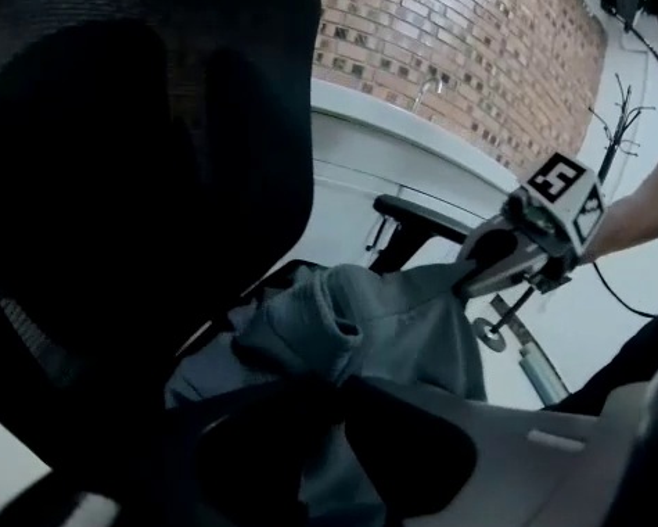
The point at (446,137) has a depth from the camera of 35.7 cm.
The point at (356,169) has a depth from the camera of 44.0 cm.
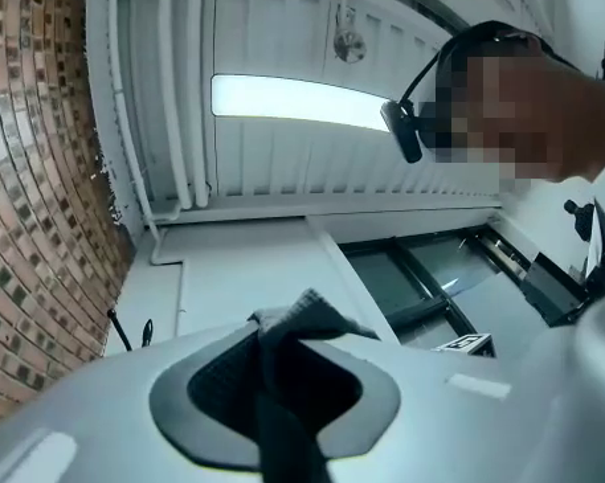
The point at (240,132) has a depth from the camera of 123.9 cm.
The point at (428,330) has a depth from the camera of 139.4 cm.
